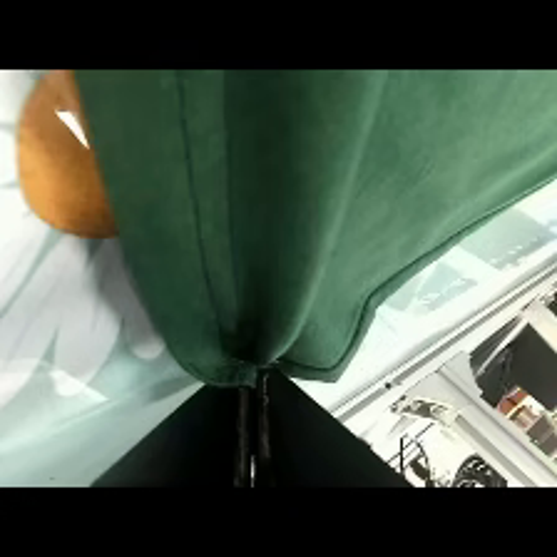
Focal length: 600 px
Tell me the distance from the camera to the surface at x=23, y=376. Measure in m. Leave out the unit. 0.11
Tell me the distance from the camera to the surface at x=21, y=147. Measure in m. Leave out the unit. 0.08
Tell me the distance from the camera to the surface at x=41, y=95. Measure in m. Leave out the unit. 0.08
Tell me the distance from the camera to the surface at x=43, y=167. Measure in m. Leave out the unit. 0.08
